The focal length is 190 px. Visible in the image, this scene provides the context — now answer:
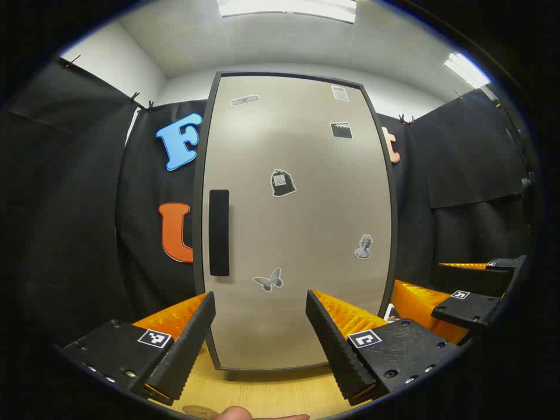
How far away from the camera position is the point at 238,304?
275mm

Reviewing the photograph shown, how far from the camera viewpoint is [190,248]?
27.26 inches

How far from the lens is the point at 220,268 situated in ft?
0.88

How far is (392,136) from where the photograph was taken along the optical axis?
2.842 feet

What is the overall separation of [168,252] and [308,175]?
697 mm

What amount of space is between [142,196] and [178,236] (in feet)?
0.95

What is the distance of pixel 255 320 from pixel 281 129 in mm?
396

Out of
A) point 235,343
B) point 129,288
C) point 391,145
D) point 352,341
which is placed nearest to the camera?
point 352,341

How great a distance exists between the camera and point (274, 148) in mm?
311

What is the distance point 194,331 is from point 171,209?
29.71 inches

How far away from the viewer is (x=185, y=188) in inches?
29.00

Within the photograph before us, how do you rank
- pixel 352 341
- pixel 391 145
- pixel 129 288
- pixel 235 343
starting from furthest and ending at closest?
1. pixel 391 145
2. pixel 129 288
3. pixel 235 343
4. pixel 352 341

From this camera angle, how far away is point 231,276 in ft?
0.91

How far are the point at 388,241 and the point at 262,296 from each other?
10.41 inches

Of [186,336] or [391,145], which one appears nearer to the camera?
[186,336]

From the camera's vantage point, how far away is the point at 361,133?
13.37 inches

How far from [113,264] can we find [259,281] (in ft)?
2.54

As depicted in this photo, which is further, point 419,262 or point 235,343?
point 419,262

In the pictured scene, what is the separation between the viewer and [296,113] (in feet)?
1.07

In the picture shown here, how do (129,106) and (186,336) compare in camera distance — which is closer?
(186,336)

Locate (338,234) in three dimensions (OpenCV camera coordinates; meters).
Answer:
(0.102, 0.047, 0.311)

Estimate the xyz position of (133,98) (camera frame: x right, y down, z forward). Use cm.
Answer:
(-79.7, -72.2, 60.4)

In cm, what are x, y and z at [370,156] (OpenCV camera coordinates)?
(18.6, -12.4, 33.6)
